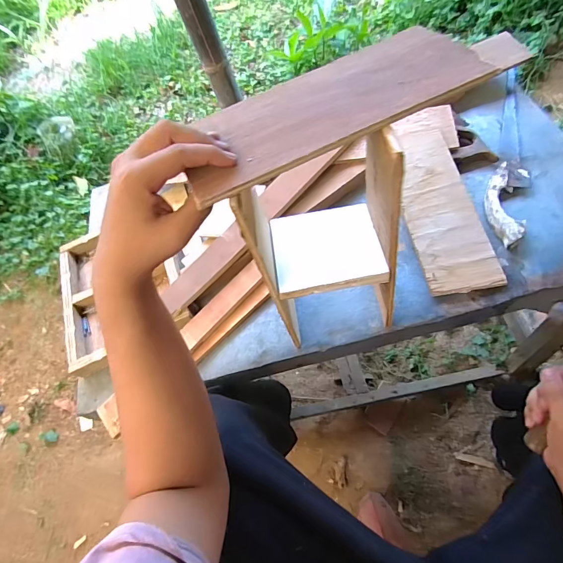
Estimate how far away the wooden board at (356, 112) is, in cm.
35.4
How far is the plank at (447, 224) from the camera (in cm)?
62.0
